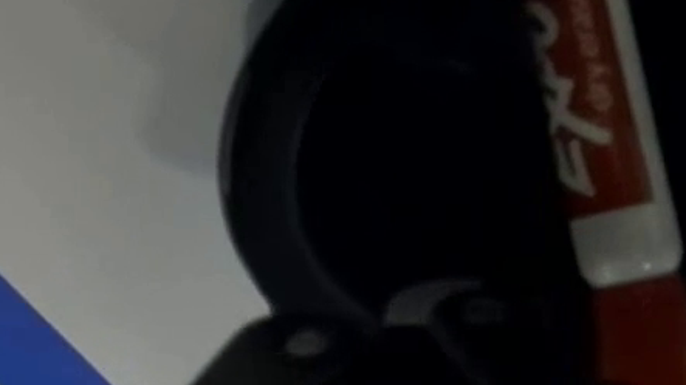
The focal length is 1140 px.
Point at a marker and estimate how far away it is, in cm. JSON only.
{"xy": [589, 73], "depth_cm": 17.4}
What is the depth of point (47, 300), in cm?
27.7
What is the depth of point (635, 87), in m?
0.175
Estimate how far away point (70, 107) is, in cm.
24.1
